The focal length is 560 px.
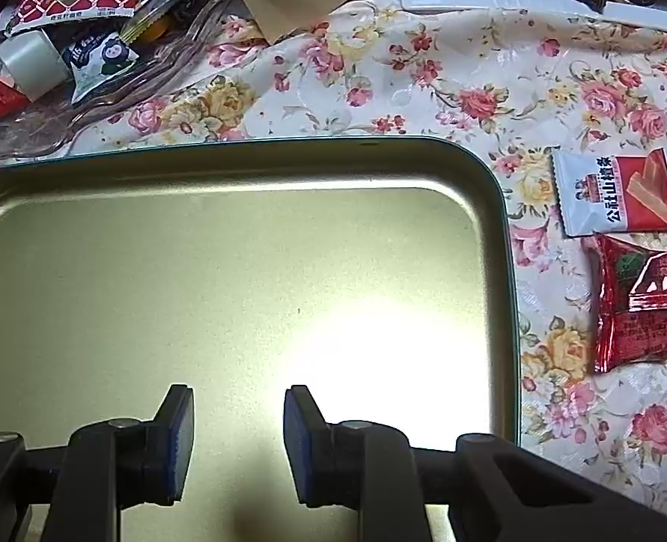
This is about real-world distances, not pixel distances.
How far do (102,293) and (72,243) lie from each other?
38 millimetres

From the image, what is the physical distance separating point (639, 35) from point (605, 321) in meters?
0.194

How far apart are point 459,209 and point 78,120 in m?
0.218

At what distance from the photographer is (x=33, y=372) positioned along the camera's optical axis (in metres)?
0.265

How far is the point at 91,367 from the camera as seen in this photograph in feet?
0.867

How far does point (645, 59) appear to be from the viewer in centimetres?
30.6

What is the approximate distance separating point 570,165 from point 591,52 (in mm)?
98

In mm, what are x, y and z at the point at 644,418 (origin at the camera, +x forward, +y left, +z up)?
(233, -153, -70)

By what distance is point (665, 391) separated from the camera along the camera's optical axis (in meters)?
0.237

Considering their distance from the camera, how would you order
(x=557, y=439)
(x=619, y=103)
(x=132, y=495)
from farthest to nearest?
(x=619, y=103), (x=557, y=439), (x=132, y=495)

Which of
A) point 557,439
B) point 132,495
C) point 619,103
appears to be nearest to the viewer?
point 132,495

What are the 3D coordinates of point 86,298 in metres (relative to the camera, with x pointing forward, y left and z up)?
(0.277, 0.131, -0.015)

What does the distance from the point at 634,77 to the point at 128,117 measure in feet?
1.021

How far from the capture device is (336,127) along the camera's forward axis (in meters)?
0.307

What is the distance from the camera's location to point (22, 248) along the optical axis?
0.955 ft

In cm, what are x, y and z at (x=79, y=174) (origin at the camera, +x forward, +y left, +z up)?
(29.2, 14.3, 5.6)

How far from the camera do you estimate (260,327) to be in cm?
26.6

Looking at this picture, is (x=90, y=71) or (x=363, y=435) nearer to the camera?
(x=363, y=435)

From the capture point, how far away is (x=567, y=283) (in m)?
0.262

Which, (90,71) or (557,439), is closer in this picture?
(557,439)

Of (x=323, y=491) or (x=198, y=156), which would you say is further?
(x=198, y=156)

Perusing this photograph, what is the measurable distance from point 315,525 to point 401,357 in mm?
85

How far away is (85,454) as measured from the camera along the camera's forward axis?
0.271 feet
